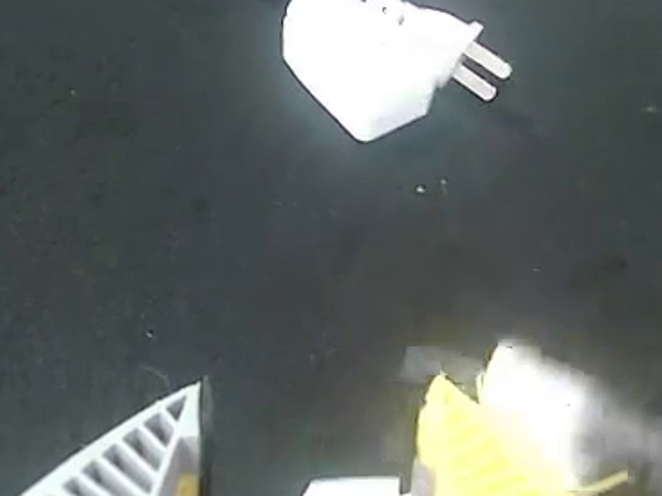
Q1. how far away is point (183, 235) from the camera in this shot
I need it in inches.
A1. 9 inches.

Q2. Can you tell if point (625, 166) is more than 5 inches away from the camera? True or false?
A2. True.

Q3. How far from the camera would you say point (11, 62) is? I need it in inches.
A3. 10 inches.

